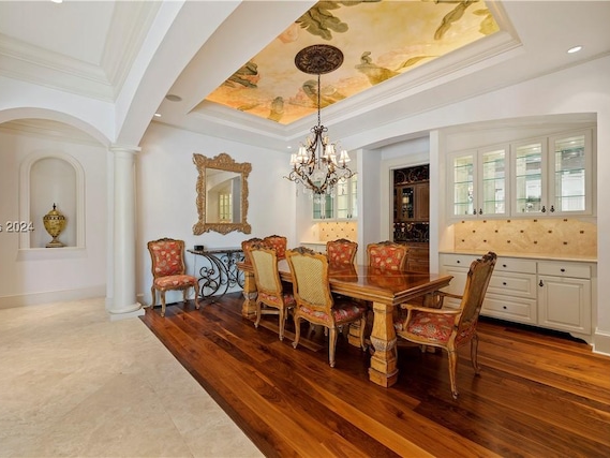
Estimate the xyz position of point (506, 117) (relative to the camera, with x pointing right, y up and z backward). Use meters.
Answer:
(2.31, 1.29, -3.36)

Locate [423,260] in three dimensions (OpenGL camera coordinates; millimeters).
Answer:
(2181, -576, -5305)

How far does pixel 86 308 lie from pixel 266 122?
414 centimetres

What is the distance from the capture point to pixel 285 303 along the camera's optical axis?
3122 millimetres

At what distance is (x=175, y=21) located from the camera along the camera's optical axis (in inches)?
69.2

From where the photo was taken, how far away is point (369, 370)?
2.37m

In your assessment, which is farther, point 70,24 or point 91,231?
point 91,231

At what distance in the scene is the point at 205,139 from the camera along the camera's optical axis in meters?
4.99

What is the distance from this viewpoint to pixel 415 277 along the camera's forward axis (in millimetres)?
2830

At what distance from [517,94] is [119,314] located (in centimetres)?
559

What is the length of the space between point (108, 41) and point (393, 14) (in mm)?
2672

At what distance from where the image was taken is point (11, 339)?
118 inches

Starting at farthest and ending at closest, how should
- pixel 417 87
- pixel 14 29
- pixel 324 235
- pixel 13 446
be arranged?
pixel 324 235 > pixel 417 87 > pixel 14 29 > pixel 13 446

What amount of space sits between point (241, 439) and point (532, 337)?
10.9 ft

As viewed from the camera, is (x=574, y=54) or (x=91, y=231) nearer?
(x=574, y=54)

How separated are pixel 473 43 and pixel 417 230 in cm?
328

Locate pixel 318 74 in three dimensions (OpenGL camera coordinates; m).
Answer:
(0.17, 1.95, -3.57)

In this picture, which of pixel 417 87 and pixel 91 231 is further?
pixel 91 231

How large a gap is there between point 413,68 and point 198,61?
238 centimetres

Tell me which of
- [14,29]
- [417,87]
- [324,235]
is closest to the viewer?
[14,29]

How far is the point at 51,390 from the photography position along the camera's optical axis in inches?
82.6

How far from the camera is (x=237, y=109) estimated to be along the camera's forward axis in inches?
177

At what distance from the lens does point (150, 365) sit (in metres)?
2.52
